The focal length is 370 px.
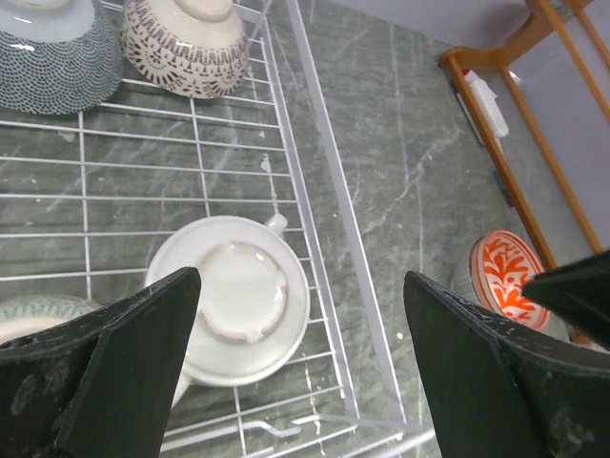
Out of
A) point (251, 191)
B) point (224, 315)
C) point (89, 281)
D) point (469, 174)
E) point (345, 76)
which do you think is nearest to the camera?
point (224, 315)

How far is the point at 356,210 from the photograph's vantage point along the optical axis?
0.427m

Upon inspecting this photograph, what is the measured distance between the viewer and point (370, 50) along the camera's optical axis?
555mm

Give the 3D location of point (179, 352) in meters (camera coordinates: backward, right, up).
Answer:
(-0.128, -0.043, -0.042)

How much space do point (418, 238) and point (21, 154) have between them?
1.329 feet

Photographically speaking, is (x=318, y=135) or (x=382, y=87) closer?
(x=318, y=135)

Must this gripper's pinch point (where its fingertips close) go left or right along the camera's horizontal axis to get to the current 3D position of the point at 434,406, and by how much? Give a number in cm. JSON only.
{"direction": "right", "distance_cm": 3.8}

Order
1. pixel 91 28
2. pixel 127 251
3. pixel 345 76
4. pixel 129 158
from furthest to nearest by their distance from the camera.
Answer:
pixel 345 76 → pixel 129 158 → pixel 127 251 → pixel 91 28

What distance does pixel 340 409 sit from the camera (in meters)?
0.334

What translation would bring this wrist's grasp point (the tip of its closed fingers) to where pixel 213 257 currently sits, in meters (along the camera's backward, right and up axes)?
(-0.078, -0.056, 0.003)

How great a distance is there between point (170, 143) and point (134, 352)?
0.288m

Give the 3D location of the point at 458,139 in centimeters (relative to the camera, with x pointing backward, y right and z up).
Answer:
(-58.3, 24.3, 14.4)

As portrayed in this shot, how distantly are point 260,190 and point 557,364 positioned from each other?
0.331 m

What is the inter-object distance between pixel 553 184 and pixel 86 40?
2.399 ft

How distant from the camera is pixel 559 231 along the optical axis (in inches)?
24.63

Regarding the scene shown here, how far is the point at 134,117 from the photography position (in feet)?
1.112

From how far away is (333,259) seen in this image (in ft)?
1.273

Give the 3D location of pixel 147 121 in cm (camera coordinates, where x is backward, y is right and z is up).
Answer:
(-34.3, -14.5, 10.1)

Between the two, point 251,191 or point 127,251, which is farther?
point 251,191

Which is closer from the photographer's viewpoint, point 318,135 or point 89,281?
point 89,281

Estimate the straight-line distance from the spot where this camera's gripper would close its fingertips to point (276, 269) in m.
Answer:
0.095

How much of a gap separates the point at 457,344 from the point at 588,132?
73.2cm

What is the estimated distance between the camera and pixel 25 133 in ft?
0.952

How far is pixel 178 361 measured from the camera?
0.127m

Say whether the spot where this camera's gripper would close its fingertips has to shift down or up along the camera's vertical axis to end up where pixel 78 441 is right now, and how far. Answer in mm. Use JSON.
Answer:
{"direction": "down", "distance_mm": 23}

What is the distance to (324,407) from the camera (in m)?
0.327

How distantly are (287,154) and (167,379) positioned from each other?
32.2 cm
